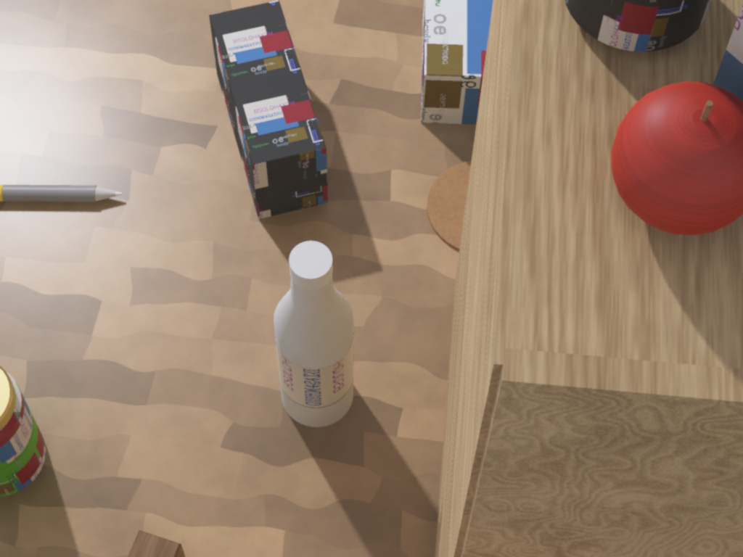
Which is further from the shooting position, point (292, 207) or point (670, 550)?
point (292, 207)

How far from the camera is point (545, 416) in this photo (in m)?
0.591

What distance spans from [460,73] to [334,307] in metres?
0.316

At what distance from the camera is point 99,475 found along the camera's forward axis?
118.0cm

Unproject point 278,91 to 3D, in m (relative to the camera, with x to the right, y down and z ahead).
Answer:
(-0.080, -0.161, 1.252)

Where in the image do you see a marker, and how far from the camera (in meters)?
(54, 193), 1.289 meters

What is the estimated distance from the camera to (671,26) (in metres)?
0.619

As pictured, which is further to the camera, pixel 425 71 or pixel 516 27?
pixel 425 71

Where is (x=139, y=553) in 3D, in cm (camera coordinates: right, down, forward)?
(-17.7, 21.0, 111.5)

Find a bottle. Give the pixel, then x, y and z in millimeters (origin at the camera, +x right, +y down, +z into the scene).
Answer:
(314, 340), at (-42, 45, 1070)

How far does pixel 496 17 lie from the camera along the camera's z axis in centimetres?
85.1

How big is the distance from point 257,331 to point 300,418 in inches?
3.69

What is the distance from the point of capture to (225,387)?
1218 millimetres

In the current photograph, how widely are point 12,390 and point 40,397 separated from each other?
0.133 m

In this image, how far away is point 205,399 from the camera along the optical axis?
1213 mm

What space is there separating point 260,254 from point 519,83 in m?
0.670

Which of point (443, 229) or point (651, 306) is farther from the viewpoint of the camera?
point (443, 229)

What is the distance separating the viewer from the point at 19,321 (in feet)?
4.084

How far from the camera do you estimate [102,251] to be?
1.278m
